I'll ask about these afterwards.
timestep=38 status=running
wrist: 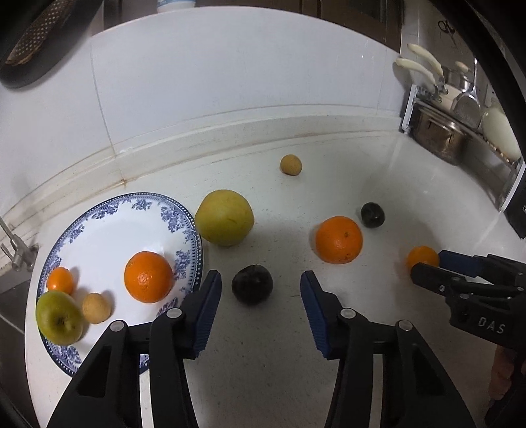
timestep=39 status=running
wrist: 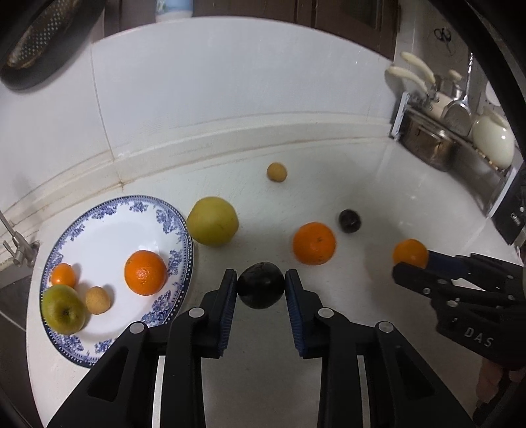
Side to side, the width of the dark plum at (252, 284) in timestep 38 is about 3.0 cm.
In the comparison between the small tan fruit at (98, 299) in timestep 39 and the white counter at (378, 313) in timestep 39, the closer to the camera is the small tan fruit.
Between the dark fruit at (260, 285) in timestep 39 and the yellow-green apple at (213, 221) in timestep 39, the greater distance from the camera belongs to the yellow-green apple.
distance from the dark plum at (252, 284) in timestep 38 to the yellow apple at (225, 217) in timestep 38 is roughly 5.5 cm
